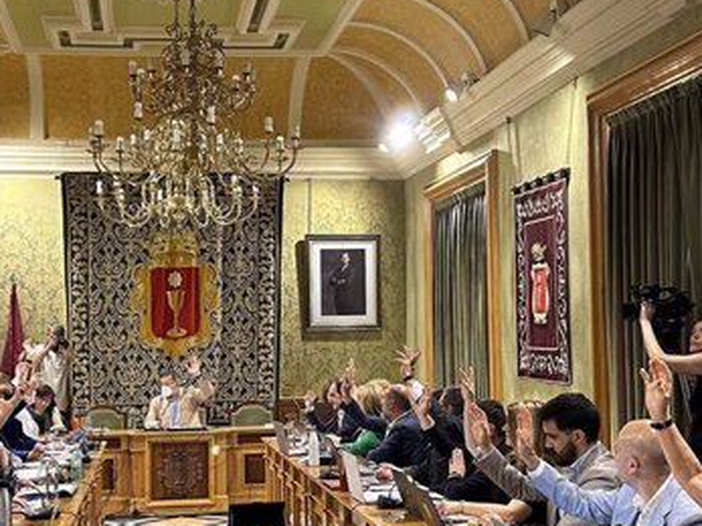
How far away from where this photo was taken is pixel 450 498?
6.04 m

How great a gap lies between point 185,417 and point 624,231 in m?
6.00

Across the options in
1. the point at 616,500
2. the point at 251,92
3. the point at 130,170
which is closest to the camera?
the point at 616,500

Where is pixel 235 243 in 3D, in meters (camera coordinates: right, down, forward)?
(-1.25, -0.20, 12.72)

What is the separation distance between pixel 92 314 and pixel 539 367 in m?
5.72

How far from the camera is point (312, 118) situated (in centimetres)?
1301

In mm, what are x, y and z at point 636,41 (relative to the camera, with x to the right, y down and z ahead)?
(1696, -1309, 7043)

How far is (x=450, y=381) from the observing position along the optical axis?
11.0 metres

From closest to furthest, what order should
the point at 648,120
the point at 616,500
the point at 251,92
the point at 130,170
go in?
1. the point at 616,500
2. the point at 648,120
3. the point at 251,92
4. the point at 130,170

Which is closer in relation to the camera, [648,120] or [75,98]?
[648,120]

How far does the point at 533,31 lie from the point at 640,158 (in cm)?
143

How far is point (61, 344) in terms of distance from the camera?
38.9 feet

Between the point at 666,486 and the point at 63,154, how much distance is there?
33.4 feet

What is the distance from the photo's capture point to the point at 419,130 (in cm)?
1138

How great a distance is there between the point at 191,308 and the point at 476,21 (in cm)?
492

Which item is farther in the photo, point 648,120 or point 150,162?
point 150,162

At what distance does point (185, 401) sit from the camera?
38.6 ft

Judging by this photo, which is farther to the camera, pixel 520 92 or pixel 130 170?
pixel 130 170

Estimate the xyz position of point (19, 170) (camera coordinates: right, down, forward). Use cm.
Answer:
(-348, -96, 1246)

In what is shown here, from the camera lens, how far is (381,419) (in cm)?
935

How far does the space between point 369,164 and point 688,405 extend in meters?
7.61

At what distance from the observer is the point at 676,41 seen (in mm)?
6527

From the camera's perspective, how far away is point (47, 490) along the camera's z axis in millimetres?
6143
